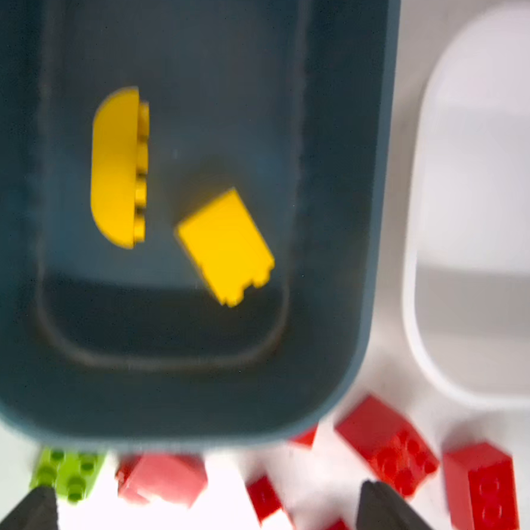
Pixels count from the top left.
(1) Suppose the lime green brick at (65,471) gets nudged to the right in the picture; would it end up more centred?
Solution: Yes
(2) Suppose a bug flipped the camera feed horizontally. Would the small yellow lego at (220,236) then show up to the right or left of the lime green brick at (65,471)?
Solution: Left
